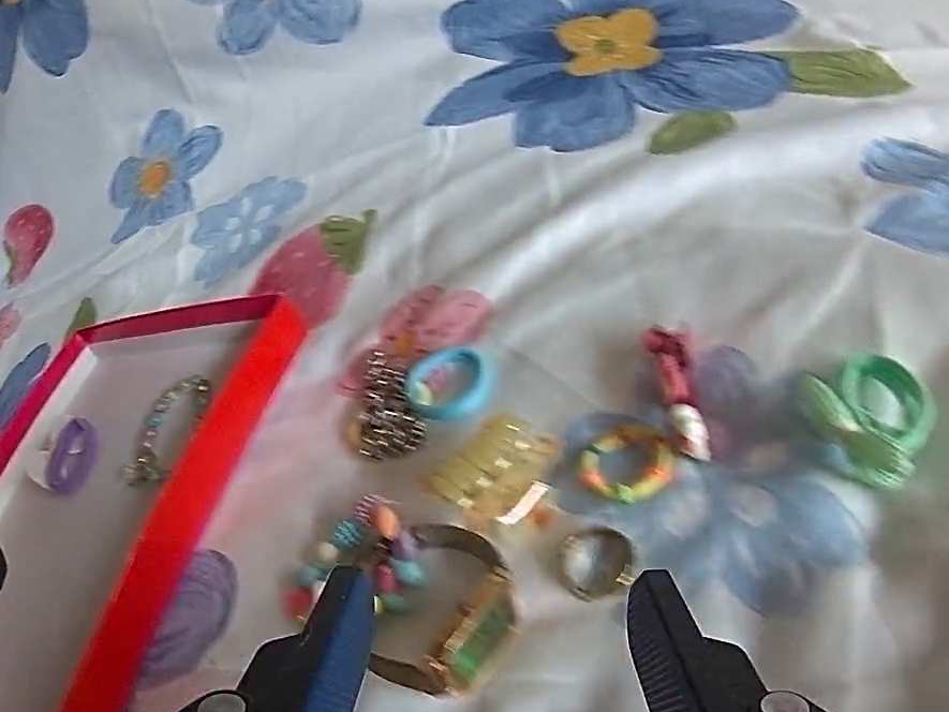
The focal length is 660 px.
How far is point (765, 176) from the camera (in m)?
0.290
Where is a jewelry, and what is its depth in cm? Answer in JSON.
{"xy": [626, 438], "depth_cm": 22.4}
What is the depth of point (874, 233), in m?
0.238
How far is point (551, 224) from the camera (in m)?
0.316
